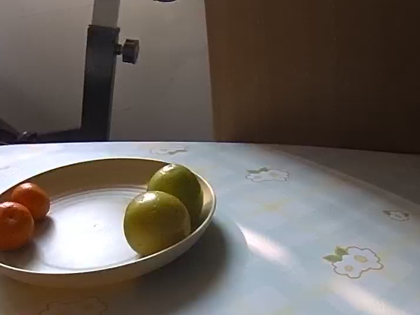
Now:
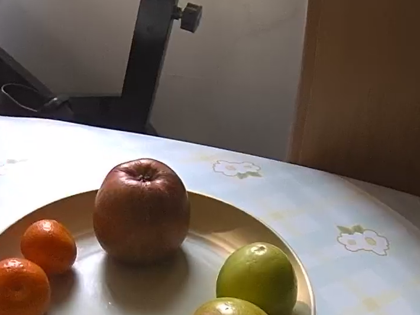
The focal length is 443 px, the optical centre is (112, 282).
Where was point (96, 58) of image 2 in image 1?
[57, 102]
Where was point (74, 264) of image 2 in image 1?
[51, 214]
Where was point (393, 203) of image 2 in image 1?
[296, 152]
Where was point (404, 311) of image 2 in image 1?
[297, 206]
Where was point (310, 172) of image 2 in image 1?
[228, 144]
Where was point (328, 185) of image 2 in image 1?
[241, 149]
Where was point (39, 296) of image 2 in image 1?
[28, 222]
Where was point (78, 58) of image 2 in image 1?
[41, 104]
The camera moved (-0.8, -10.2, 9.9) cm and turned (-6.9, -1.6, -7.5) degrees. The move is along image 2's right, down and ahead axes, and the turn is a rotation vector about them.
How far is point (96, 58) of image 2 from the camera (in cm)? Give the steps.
In image 1: (57, 102)
Lens distortion: too large to triangulate
Estimated depth ~ 103.2 cm
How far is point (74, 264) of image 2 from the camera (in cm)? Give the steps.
In image 1: (51, 214)
Lens distortion: small
Without the rotation = (51, 214) rotated by (6.9, 1.6, 7.5) degrees = (75, 152)
Shift in y = 152 - 264 = -112 px
Pixels from centre = 152 - 282 = -130 px
Depth = (focal length * move down - pixels from centre * move ahead) / shift = (443 * (-10.2) - (-130) * 9.9) / (-112) = (-4518.6 - (-1287)) / (-112) = -3231.6 / (-112) = 28.9 cm
